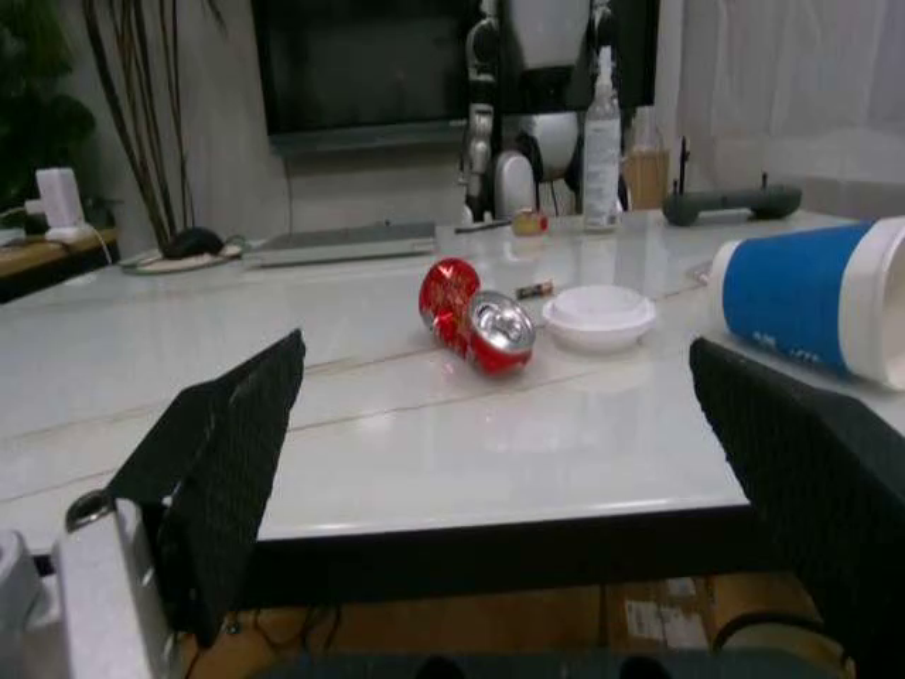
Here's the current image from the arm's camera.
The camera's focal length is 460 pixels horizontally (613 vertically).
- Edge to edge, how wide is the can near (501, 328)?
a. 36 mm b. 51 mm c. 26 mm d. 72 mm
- b. 51 mm
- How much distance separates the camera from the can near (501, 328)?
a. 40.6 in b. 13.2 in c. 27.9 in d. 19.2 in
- b. 13.2 in
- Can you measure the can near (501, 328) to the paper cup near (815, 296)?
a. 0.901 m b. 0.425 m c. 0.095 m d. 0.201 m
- d. 0.201 m
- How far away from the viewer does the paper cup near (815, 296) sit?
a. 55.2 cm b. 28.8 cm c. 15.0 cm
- b. 28.8 cm
